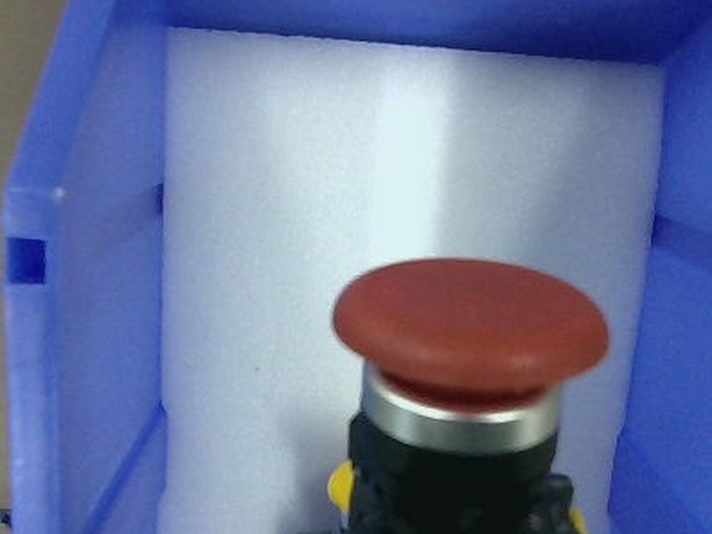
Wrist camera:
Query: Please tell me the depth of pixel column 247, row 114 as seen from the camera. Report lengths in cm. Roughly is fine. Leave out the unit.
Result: 29
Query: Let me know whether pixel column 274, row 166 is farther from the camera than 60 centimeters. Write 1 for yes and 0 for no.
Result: 0
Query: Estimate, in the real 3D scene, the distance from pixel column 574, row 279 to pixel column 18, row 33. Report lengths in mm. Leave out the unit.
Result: 221
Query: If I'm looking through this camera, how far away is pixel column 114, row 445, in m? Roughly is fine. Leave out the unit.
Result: 0.25
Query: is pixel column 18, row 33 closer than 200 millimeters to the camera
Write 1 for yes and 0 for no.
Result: 0
